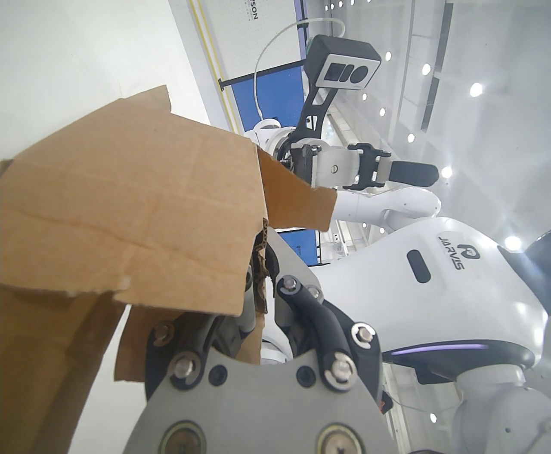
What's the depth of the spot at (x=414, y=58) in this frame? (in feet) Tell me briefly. Estimated at 13.7 ft.
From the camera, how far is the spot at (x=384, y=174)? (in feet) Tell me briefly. That's 0.7 ft.
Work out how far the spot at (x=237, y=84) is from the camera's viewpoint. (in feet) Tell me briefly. It's roughly 8.5 ft from the lens.
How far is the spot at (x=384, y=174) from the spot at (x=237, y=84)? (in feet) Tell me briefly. I get 10.0 ft.
